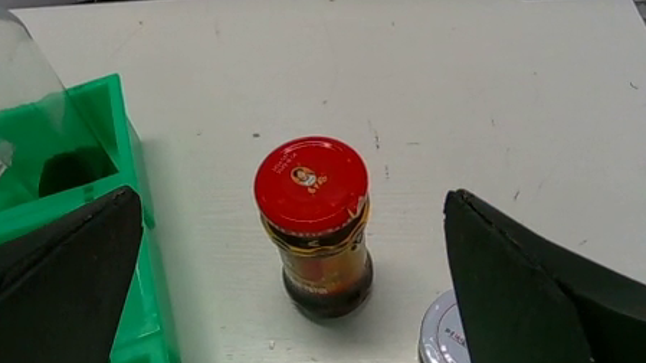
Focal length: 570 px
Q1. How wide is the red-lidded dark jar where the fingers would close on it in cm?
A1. In reality, the red-lidded dark jar is 5.8 cm wide.

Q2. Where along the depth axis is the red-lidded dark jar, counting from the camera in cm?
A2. From the lens, the red-lidded dark jar is about 31.0 cm away.

